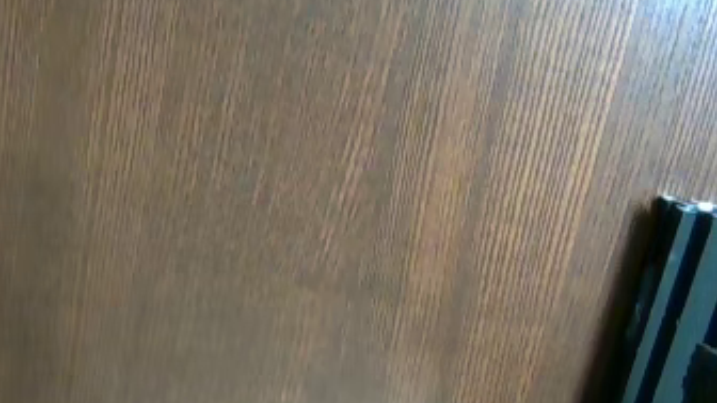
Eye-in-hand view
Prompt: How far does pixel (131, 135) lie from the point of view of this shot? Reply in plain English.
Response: Roughly 300 mm.

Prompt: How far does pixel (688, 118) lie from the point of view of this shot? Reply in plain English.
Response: Roughly 306 mm.

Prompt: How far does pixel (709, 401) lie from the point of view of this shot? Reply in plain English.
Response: Roughly 93 mm.

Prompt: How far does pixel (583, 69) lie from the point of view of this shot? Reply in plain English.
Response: Roughly 298 mm.

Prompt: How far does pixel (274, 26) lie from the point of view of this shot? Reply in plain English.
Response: Roughly 288 mm.

